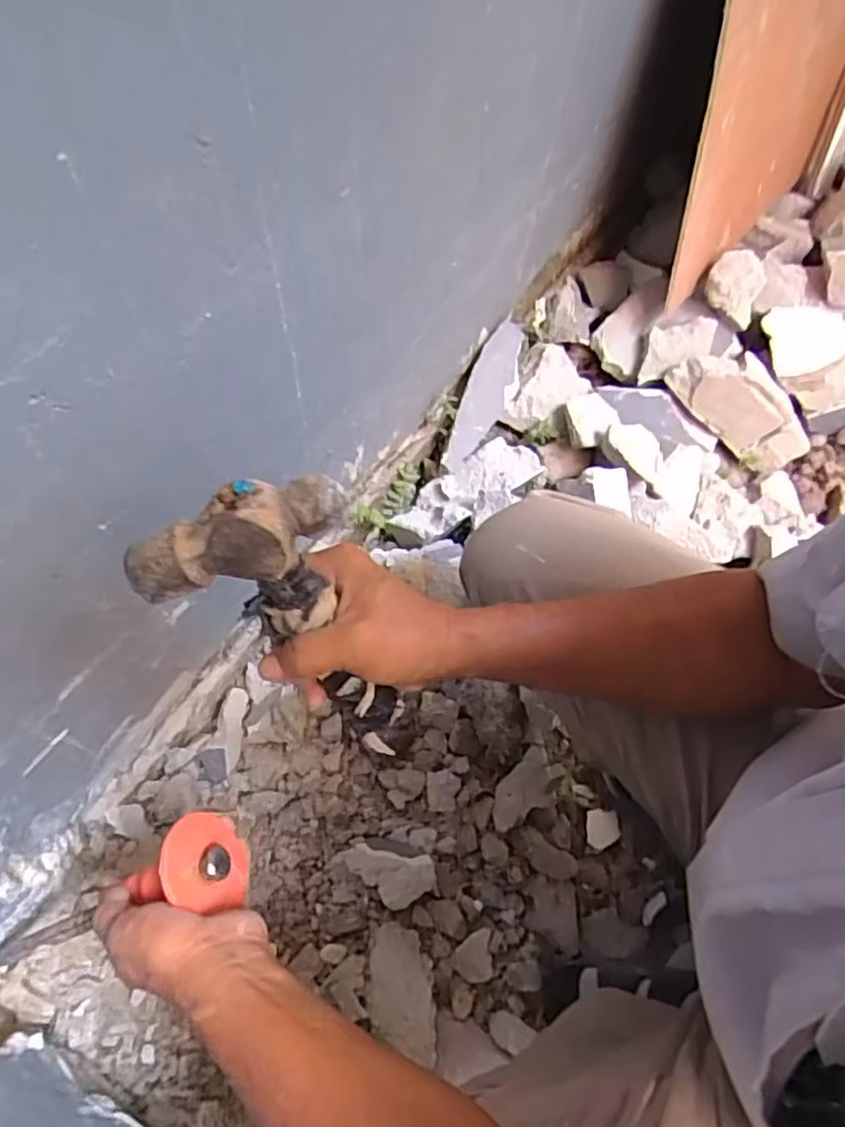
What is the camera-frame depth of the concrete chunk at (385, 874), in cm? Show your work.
Opposite edges: (354, 841), (422, 897)
Actual span across the line of sight ≈ 9.1 cm
Span in pixels = √((422 - 354)² + (897 - 841)²) = 88 px
Focal length ≈ 660 px
Distance = focal length · actual span / span in pixels = 660 · 9.1 / 88 = 68.2 cm
